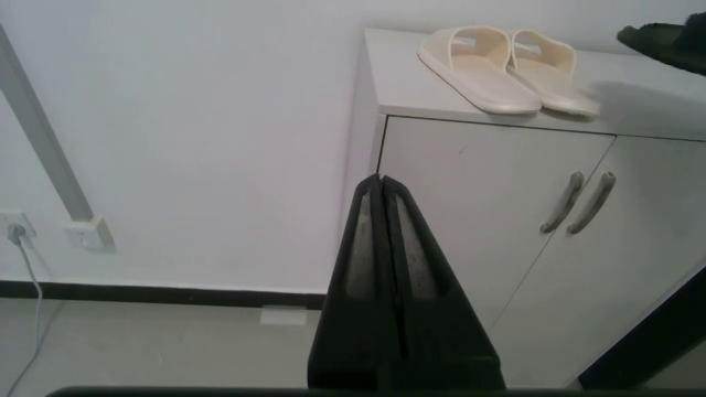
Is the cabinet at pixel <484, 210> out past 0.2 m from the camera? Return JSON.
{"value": true}
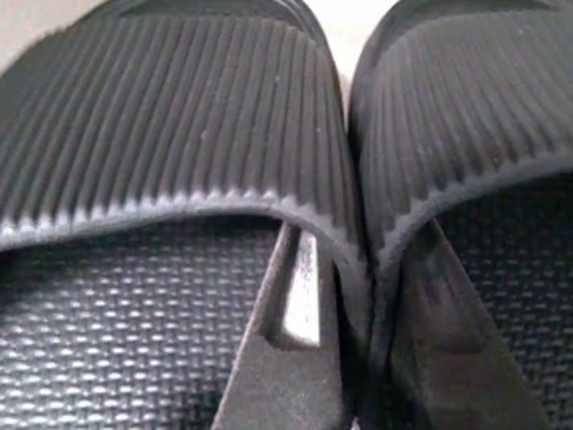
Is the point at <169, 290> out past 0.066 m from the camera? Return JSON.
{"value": true}
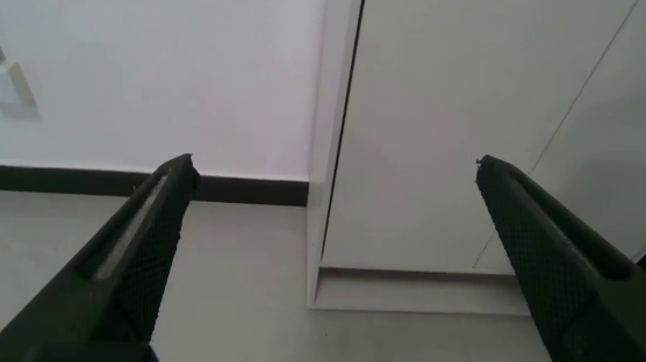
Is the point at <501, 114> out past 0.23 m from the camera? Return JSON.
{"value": true}
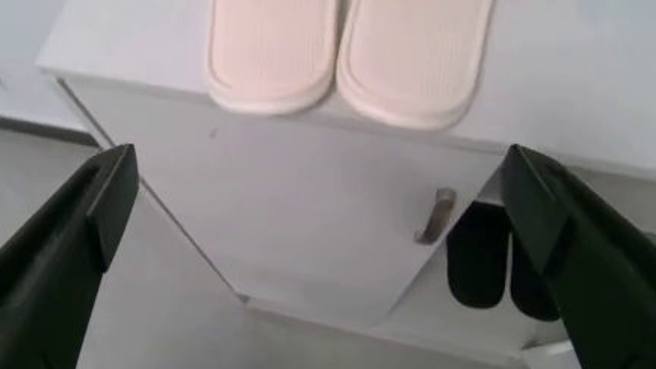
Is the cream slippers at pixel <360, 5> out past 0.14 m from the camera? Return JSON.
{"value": true}
